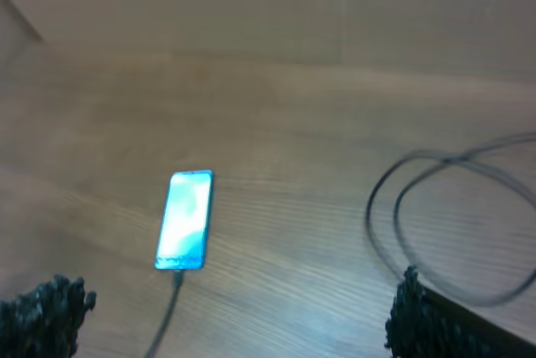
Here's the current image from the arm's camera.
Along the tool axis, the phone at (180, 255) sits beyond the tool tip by 0.31m.
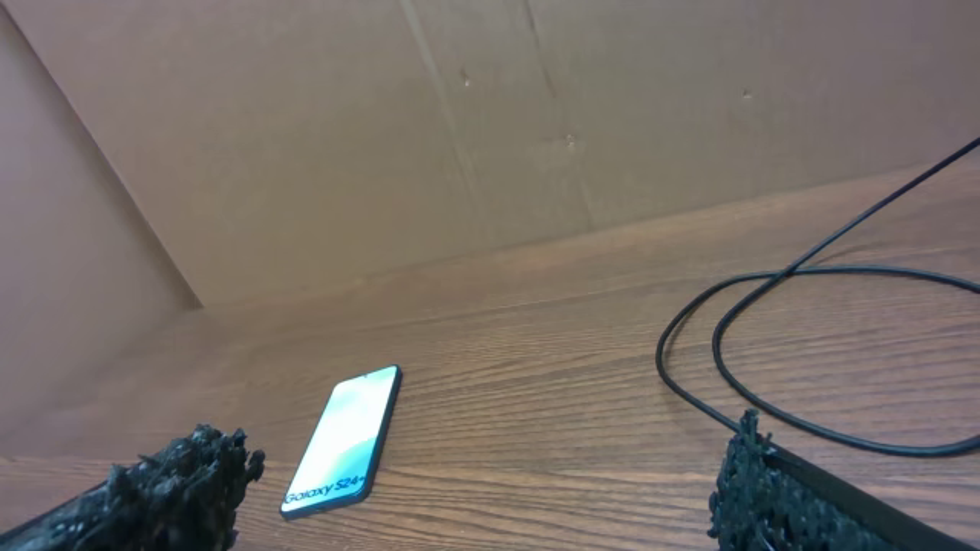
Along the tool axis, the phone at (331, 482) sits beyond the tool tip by 0.21m.
